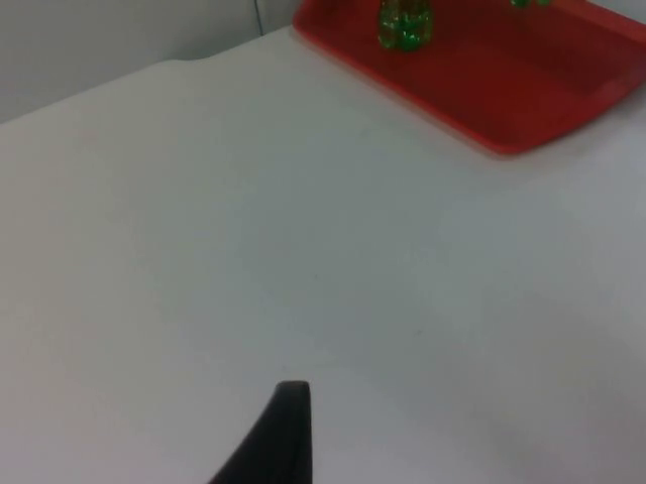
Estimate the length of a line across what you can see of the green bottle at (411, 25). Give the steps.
Actual size ≈ 5.9 cm
Endpoints: (379, 25), (432, 25)
Apparent size = 432 - 379 = 53 px
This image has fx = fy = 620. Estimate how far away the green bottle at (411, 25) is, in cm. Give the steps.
Distance from the camera = focal length · actual size / apparent size = 620 · 5.9 / 53 = 69.0 cm
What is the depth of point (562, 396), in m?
0.42
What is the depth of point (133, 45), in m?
0.71
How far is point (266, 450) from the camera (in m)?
0.09
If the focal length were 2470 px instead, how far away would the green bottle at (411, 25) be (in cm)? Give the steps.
Distance from the camera = focal length · actual size / apparent size = 2470 · 5.9 / 53 = 275.0 cm
